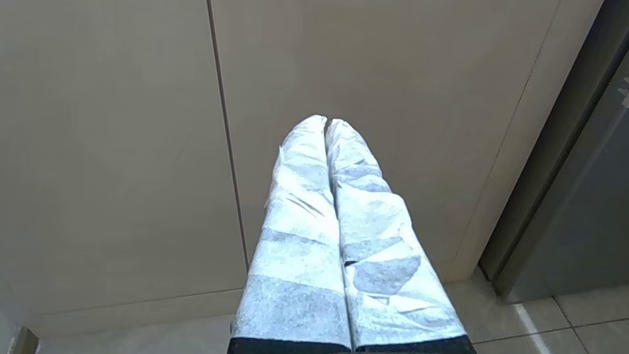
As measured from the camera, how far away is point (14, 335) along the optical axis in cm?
109.7

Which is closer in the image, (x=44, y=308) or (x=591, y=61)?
(x=591, y=61)

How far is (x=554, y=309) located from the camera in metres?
1.221

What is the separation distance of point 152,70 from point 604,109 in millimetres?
727

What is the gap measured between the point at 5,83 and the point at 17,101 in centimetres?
3.3

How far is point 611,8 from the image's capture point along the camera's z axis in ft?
2.281

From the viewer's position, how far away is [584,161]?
2.741ft

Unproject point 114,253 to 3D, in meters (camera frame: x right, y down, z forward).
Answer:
(-0.436, 0.166, 0.968)

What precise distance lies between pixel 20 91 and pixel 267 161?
1.334 feet

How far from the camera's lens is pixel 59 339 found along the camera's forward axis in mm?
1201

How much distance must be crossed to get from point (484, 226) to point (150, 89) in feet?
2.719

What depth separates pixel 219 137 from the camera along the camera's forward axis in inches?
30.22

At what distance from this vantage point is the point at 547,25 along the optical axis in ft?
2.336

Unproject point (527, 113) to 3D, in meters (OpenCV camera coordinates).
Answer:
(0.391, -0.119, 0.853)

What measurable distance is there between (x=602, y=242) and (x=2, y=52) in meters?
1.216

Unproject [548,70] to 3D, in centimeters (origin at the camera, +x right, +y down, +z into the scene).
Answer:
(39.7, -18.3, 78.6)

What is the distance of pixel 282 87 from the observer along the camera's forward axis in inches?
27.80

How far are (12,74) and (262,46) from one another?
0.366 m

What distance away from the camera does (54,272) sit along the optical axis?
983 mm

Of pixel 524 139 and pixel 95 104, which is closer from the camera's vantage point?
pixel 95 104

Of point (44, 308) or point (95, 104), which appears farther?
point (44, 308)
